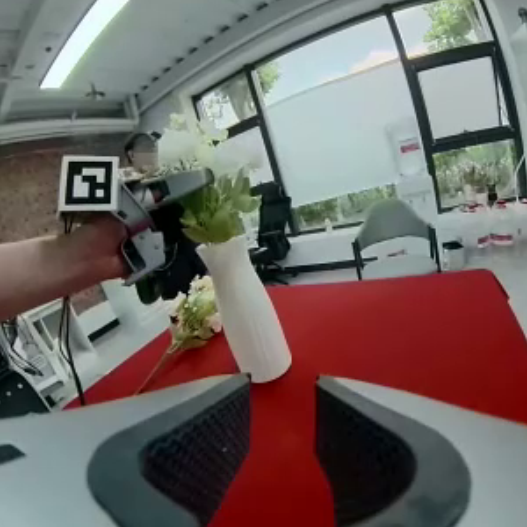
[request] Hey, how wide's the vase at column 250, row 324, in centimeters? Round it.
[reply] 8 centimeters wide.
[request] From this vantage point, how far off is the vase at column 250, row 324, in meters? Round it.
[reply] It's roughly 0.39 meters from the lens.
